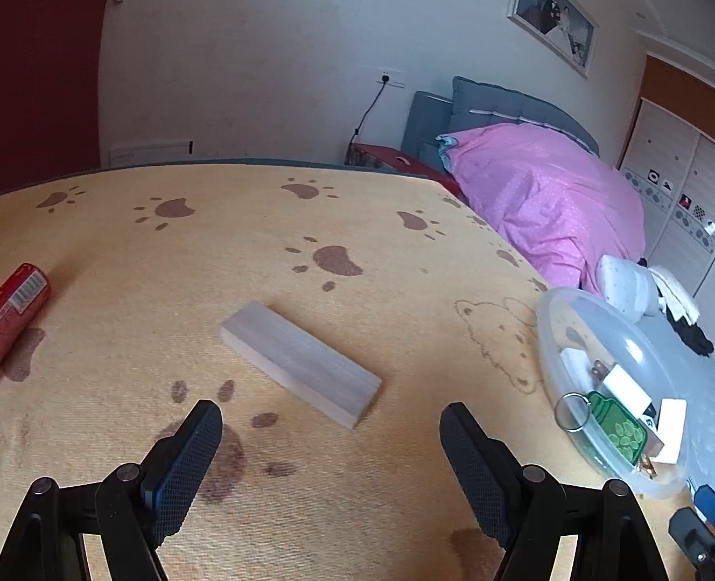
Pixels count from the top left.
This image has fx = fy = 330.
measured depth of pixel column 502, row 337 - 254 mm.
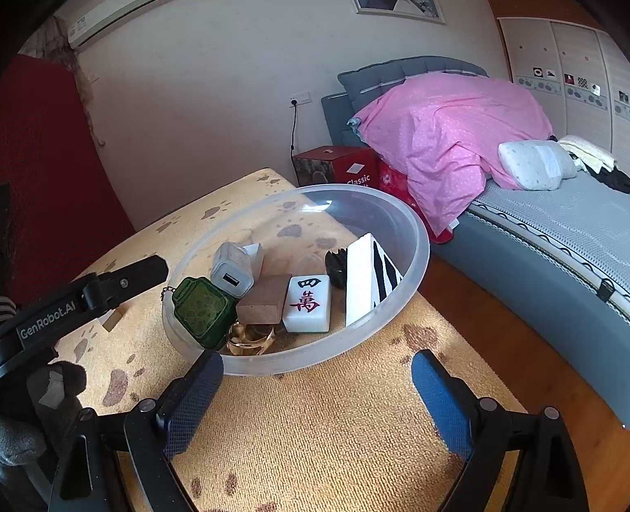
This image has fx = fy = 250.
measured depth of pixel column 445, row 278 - 1086 mm.
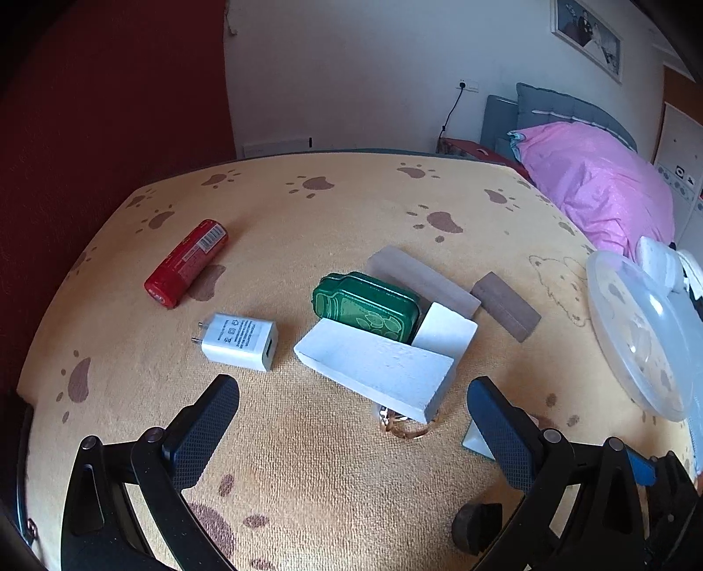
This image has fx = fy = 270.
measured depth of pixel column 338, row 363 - 138 mm.
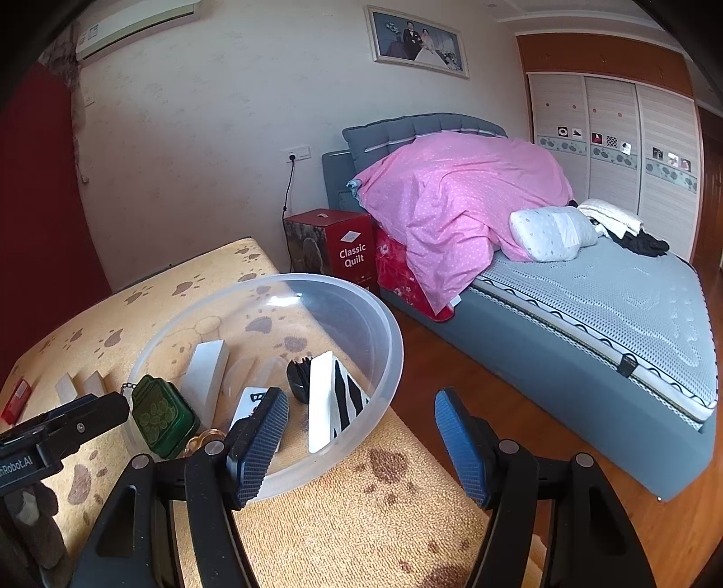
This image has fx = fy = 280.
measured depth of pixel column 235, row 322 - 281 mm.
